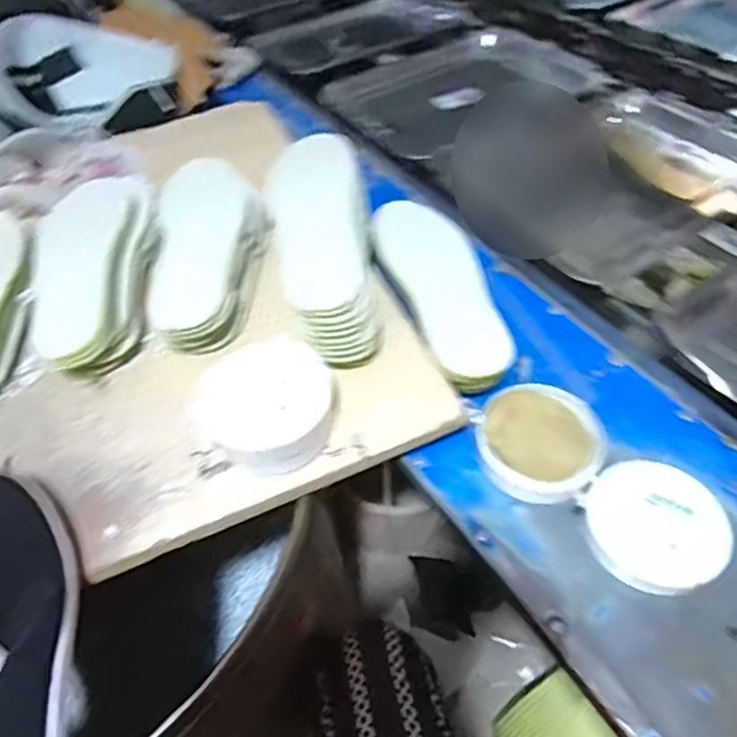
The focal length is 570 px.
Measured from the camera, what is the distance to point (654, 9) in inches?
40.70

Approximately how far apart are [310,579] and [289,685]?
0.10m

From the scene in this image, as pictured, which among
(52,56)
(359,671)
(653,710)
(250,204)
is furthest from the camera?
(52,56)

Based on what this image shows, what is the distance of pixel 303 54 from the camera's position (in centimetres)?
110.0

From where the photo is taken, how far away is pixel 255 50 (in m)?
1.04

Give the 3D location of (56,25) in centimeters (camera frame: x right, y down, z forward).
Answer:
(-41.3, -45.5, 76.2)

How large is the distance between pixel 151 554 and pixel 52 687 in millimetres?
103

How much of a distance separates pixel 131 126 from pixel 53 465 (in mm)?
511

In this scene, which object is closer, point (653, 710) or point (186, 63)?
point (653, 710)

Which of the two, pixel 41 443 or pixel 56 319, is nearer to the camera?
pixel 41 443

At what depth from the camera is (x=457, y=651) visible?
955 mm

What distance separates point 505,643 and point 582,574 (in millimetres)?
578

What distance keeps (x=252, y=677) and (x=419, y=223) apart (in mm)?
512

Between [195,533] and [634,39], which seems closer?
[195,533]

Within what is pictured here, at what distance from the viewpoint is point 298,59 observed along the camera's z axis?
1085 millimetres

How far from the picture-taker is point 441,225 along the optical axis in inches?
27.09

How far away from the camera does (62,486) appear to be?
1.564 ft

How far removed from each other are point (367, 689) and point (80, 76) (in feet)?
2.95

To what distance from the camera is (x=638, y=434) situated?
52.3 centimetres

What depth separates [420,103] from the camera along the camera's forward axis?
905 mm

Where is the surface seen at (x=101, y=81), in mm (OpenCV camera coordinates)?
(-410, -442, 884)

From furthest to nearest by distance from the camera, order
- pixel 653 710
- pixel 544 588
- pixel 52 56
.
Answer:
pixel 52 56 > pixel 544 588 > pixel 653 710

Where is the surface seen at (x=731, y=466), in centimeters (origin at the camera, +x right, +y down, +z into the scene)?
(31.3, 8.5, 49.6)
